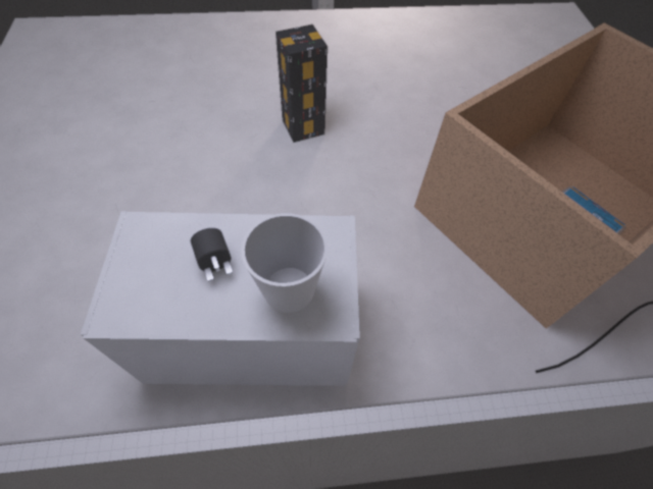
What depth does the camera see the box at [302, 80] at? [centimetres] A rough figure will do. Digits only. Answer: 75
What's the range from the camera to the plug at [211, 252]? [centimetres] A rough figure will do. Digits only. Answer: 46
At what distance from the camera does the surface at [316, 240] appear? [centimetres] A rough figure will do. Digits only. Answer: 43
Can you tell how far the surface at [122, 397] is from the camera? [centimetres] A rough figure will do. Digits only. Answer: 59
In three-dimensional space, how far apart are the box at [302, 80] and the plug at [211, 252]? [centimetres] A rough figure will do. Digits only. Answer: 43
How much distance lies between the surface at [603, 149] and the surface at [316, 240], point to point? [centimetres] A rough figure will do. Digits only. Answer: 72
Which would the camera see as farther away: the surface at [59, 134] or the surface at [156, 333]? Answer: surface at [59, 134]
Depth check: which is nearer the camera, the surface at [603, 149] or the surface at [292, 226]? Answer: surface at [292, 226]
